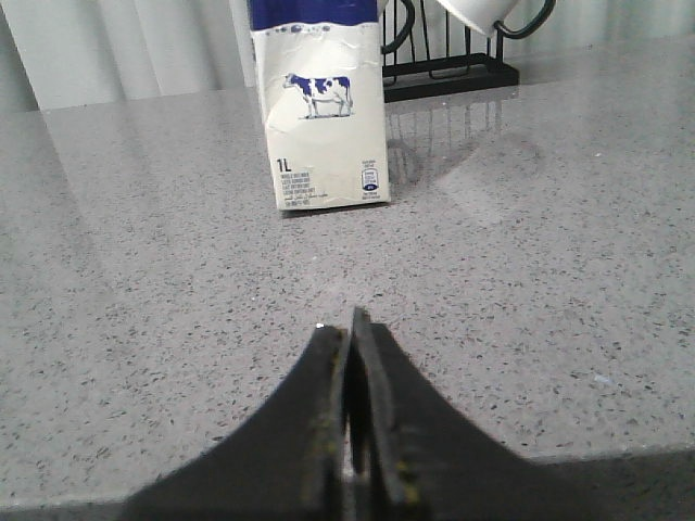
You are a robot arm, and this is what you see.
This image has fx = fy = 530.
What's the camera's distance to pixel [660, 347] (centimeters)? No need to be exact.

Somewhere near 20cm.

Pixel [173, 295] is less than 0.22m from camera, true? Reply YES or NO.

NO

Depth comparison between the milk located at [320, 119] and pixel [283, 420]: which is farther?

Probably the milk located at [320, 119].

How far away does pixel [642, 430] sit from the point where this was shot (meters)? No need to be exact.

It's roughly 0.17m from the lens.

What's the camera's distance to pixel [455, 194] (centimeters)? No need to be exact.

Depth: 35cm.

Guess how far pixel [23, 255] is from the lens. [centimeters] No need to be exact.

Roughly 34cm from the viewpoint.

